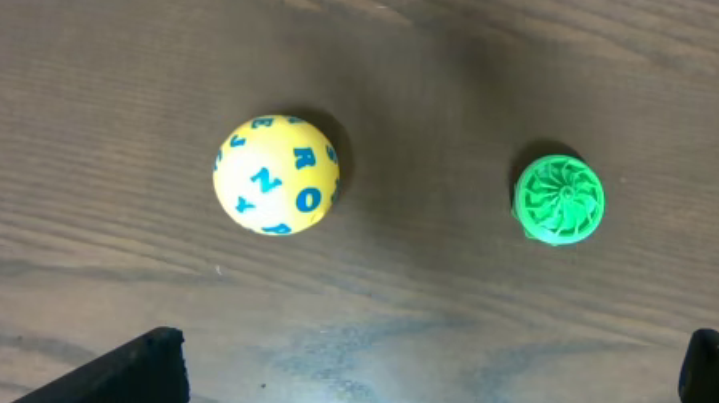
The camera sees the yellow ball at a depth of 10 inches.
